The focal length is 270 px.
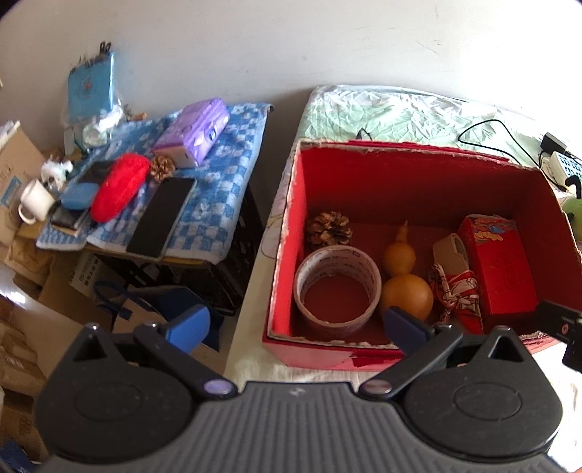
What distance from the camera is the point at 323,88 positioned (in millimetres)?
575

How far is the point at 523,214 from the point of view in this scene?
10.31 inches

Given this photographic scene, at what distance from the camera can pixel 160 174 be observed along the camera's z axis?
1.514 ft

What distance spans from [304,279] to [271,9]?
583 millimetres

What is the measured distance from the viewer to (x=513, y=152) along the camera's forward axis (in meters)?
0.42

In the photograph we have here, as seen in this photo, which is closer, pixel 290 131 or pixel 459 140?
pixel 459 140

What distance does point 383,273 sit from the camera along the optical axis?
1.024 ft

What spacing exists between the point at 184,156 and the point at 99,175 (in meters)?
0.29

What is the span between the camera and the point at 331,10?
1.389 feet

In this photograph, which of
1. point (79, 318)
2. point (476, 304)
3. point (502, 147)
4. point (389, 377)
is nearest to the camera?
point (389, 377)

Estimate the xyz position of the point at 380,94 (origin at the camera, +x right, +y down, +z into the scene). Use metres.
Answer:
(0.185, -0.341, 0.539)

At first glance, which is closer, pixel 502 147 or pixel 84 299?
pixel 502 147

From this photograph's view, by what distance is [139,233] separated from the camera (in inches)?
15.49

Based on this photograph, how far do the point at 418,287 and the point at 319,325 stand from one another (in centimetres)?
10.1

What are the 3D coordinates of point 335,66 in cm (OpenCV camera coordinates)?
(8.5, -41.9, 54.4)

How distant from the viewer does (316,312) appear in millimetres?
296

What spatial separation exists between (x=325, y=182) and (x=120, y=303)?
33.96 inches

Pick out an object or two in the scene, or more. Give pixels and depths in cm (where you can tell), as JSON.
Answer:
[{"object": "blue checked cloth", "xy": [218, 189], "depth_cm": 43.8}, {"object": "tape roll", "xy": [338, 282], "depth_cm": 31.2}, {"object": "pinecone", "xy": [329, 227], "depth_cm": 30.4}, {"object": "open red cardboard box", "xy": [407, 182], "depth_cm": 27.9}, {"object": "mug", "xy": [35, 204]}, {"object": "phone", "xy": [162, 217], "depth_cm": 41.1}]
